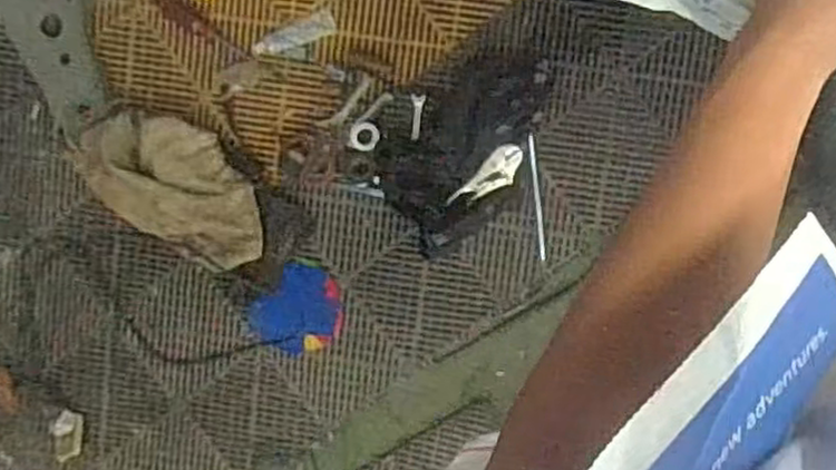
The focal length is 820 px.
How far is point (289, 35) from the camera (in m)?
1.389
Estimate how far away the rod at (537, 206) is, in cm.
139.4
